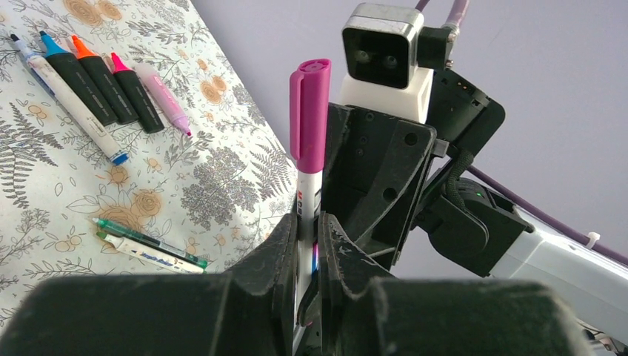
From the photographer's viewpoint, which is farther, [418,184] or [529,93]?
[529,93]

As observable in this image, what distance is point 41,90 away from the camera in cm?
28.7

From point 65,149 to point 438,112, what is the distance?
1.054 ft

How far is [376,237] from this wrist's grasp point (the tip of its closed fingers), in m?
0.07

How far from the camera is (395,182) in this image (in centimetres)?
17.6

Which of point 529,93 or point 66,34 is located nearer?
point 66,34

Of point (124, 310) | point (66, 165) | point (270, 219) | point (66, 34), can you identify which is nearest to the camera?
point (124, 310)

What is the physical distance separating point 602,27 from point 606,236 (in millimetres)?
331

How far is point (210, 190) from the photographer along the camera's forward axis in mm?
410

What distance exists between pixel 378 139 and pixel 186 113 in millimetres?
328

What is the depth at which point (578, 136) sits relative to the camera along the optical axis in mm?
496

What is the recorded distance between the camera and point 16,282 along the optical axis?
218 mm

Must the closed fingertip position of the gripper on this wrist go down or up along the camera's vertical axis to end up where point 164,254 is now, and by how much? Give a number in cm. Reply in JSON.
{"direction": "down", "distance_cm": 5.2}

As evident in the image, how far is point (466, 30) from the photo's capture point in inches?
19.69

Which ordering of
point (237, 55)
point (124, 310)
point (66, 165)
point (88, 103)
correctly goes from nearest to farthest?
point (124, 310), point (66, 165), point (88, 103), point (237, 55)

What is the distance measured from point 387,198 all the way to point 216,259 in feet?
0.86

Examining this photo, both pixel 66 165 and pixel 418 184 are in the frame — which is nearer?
pixel 418 184

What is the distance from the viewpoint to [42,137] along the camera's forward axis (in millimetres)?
271

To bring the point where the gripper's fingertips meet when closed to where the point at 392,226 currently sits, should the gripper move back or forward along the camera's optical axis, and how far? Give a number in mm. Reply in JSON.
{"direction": "forward", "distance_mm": 48}

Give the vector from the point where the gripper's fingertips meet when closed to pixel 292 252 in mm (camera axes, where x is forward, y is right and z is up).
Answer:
(-46, -5, -4)

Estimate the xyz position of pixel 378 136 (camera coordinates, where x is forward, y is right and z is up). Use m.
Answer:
(0.196, 0.039, 0.028)

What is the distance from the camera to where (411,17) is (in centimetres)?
17.2

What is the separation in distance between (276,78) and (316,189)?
52.2cm

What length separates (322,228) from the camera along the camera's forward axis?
11.9cm

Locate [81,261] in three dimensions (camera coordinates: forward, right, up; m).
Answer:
(0.254, -0.190, -0.065)

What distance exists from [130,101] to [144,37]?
0.13 meters

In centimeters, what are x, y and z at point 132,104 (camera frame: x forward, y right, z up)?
(35.7, -20.7, 8.6)
